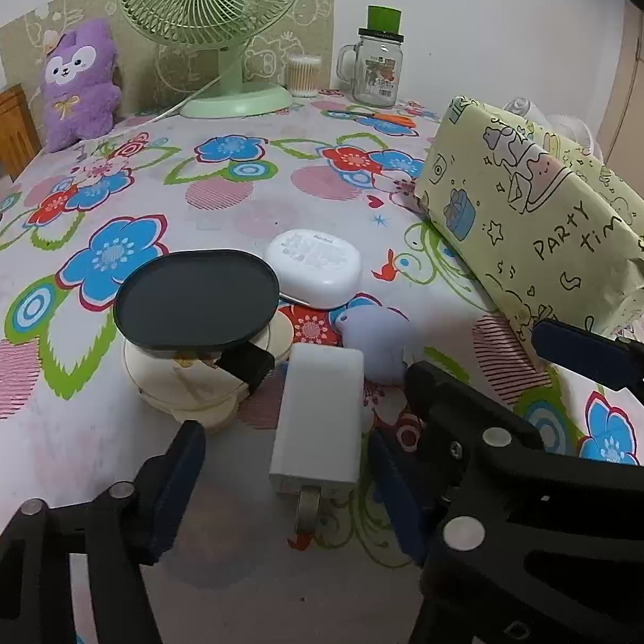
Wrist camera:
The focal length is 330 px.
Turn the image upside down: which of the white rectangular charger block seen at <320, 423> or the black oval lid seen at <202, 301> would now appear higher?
The white rectangular charger block
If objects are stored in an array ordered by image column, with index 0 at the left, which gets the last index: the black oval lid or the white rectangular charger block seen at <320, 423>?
The white rectangular charger block
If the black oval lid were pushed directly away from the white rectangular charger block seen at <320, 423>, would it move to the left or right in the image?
Left
